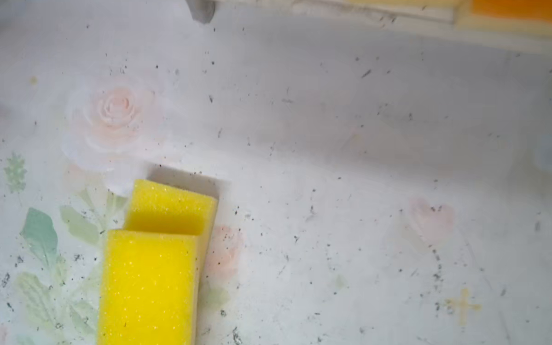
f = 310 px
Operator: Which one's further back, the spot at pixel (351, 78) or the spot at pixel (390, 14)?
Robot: The spot at pixel (351, 78).
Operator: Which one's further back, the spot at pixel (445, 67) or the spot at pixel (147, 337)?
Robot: The spot at pixel (445, 67).
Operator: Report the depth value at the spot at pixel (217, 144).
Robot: 27.0 centimeters.
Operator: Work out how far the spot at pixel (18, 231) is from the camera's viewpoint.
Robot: 25.4 centimeters.
